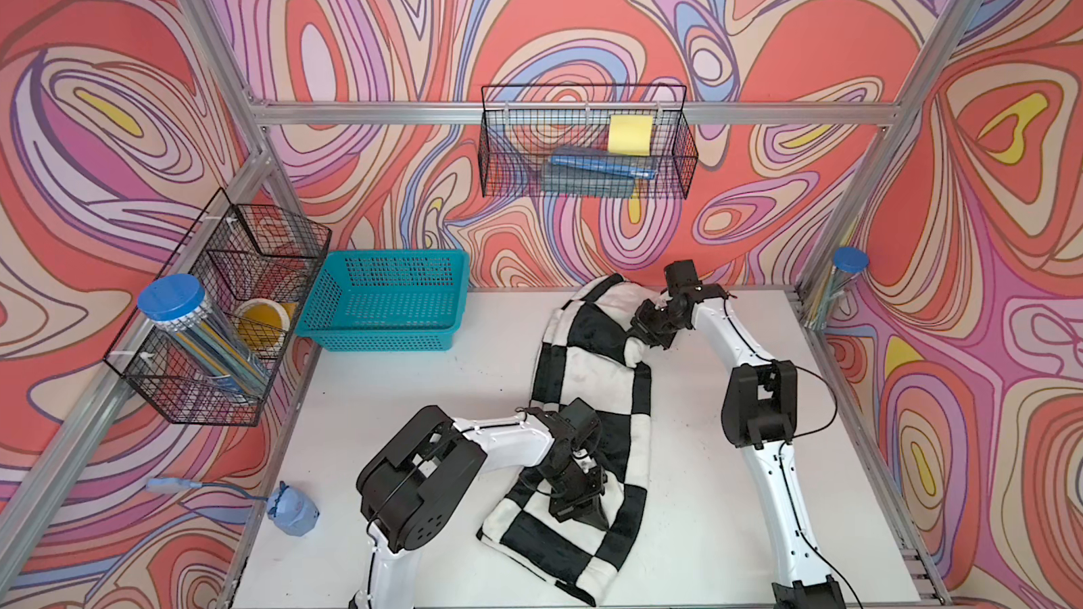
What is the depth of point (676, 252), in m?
1.183
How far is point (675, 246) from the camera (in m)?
1.175
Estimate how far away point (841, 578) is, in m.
0.687
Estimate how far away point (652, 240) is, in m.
1.165
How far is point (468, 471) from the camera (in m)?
0.506
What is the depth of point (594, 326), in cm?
111.3
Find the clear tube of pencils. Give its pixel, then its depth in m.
(848, 262), 1.020 m
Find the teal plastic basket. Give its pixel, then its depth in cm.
(361, 301), 120.2 cm
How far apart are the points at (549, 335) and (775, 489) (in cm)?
56.6
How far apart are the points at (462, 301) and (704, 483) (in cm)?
61.0
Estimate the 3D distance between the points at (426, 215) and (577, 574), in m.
0.788
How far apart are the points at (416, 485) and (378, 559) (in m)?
0.119
